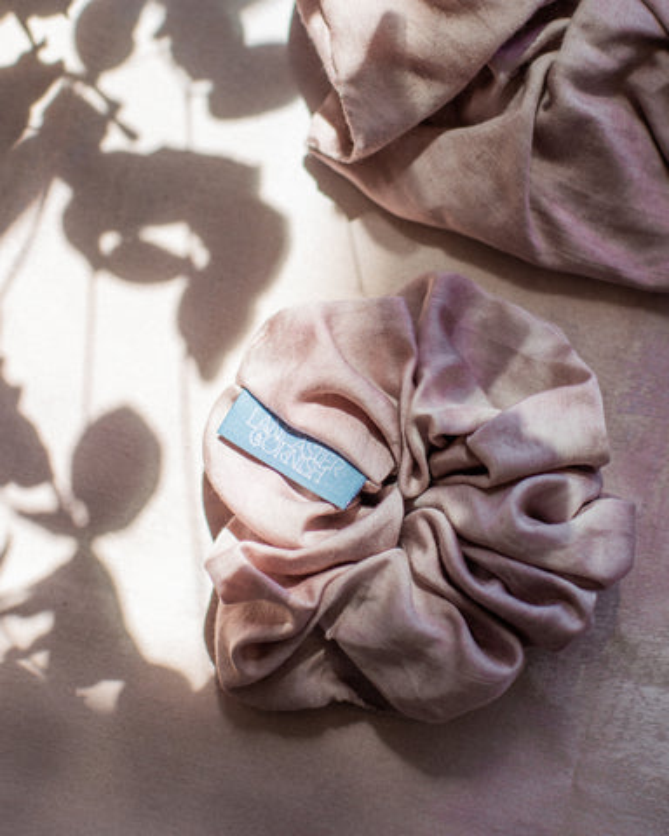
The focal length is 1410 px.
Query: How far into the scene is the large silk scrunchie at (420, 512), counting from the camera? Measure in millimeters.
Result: Depth: 436 millimeters.
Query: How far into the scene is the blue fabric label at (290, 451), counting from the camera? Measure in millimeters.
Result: Depth: 434 millimeters.
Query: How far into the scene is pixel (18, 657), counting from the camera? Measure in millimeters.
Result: Depth: 443 millimeters.
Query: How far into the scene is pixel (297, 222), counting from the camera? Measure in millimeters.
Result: Depth: 474 millimeters.
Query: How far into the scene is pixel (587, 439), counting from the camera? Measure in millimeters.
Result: Depth: 424 millimeters.
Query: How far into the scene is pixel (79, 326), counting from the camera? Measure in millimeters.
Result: Depth: 468 millimeters.
